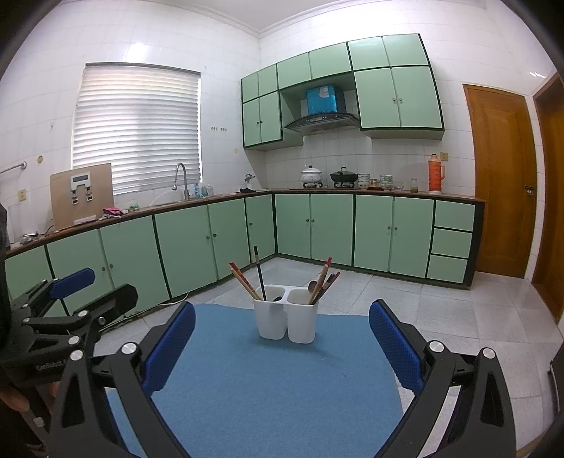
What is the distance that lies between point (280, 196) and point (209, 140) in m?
1.077

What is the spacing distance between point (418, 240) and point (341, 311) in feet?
2.981

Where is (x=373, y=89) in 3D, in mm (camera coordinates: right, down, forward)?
(845, -1385, 1508)

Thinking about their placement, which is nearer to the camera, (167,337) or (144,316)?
(167,337)

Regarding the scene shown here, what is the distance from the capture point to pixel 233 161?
256.0cm

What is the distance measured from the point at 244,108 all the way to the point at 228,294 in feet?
7.611

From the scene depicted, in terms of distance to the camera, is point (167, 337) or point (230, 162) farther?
point (230, 162)

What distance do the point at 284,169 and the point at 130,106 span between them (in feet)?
7.002

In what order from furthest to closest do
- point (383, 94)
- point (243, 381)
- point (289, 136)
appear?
point (289, 136) > point (383, 94) > point (243, 381)

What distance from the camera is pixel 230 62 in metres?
2.170

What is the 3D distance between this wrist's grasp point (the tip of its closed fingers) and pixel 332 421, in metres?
0.321

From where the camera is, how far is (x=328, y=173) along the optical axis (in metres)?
2.521

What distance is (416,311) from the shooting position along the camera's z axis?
127.3 cm

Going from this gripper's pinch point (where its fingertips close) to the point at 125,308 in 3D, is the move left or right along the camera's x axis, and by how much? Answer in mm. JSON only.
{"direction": "left", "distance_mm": 112}

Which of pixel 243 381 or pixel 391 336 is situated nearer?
pixel 391 336

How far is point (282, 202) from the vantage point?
7.786 ft

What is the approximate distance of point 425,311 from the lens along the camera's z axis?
4.082ft

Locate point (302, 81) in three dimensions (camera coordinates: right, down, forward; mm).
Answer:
(222, -1727, 1893)

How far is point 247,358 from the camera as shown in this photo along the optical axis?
44.2 cm

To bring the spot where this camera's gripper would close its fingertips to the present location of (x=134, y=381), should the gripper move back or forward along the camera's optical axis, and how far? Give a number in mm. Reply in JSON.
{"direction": "back", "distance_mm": 78}

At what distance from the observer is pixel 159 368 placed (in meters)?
0.071

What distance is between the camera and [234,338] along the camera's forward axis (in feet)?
1.680

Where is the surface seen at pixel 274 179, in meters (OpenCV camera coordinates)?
(-0.113, -0.867, 3.034)

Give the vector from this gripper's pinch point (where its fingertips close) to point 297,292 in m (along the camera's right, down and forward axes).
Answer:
(0.035, 0.092, 0.384)

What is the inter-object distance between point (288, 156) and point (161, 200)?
5.718 feet

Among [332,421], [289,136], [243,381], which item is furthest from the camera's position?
[289,136]

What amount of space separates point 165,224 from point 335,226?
1.518 m
